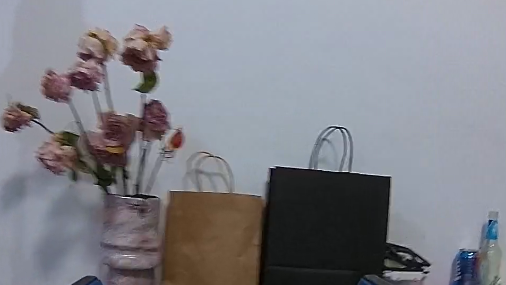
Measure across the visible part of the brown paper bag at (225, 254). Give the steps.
Real span ≈ 20.5 cm
Edges: (164, 249), (259, 257)
Span in pixels = sqrt((259 - 164)^2 + (257 - 249)^2) = 95 px
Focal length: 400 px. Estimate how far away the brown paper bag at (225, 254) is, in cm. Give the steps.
Depth = focal length * real span / span in pixels = 400 * 20.5 / 95 = 86.3 cm
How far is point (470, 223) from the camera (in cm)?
87.8
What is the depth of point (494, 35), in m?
0.89
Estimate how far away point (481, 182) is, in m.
0.88
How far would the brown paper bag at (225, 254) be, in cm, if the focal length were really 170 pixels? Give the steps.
Depth = focal length * real span / span in pixels = 170 * 20.5 / 95 = 36.7 cm
